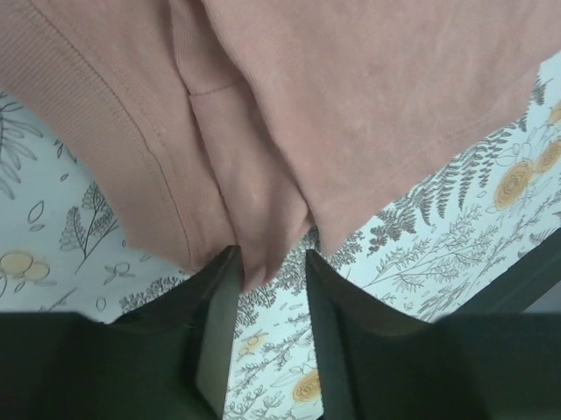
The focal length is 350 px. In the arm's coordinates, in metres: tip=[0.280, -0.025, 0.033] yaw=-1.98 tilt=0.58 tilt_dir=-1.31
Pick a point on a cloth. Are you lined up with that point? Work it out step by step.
Cloth: pixel (244, 122)
Spot straight below the gripper: (264, 247)
Error right in the picture ~ -0.005 m
Error up in the picture ~ 0.055 m
Picture right, in the arm's axes = (cos(yaw), sin(yaw)) = (cos(-1.98), sin(-1.98)) = (-0.398, -0.917)
Picture up, in the arm's axes = (-sin(yaw), cos(yaw)) = (0.917, -0.398)
Move = error right * picture right + error up * picture up = -0.005 * (-0.398, -0.917) + 0.055 * (0.917, -0.398) = (0.052, -0.017) m
Target = tip + move = (0.280, -0.025) + (0.052, -0.017) = (0.332, -0.042) m
Distance to move = sqrt(0.052**2 + (-0.017)**2) = 0.055 m
Lined up (within 0.02 m)? 0.055 >= 0.02, so no
